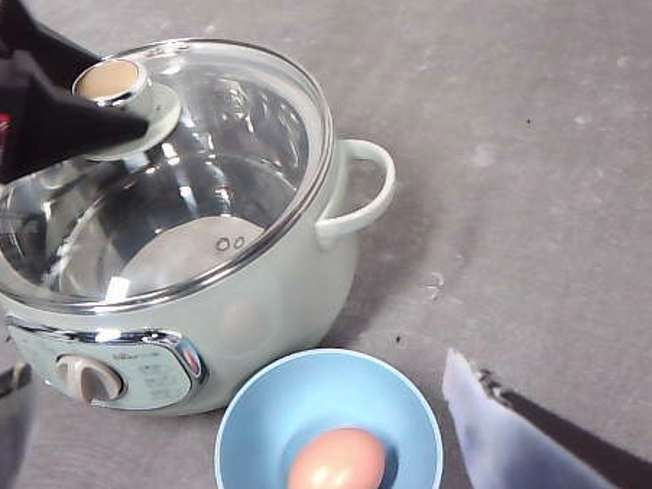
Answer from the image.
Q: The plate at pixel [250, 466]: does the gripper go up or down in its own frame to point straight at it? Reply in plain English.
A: To aim directly at the plate at pixel [250, 466], the end effector must shift, in its own frame, down.
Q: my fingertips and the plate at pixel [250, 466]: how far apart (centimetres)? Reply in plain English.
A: Right now, the plate at pixel [250, 466] is 26.3 centimetres from the gripper tips.
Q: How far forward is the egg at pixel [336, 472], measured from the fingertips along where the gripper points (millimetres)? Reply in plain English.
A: The axial distance from the jaws to the egg at pixel [336, 472] is 172 millimetres.
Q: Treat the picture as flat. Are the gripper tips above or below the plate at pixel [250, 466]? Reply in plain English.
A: The gripper tips appear above the plate at pixel [250, 466] in the picture.
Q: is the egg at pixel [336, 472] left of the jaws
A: No.
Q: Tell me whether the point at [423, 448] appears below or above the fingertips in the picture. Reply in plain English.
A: In the picture, the point at [423, 448] is below the fingertips.
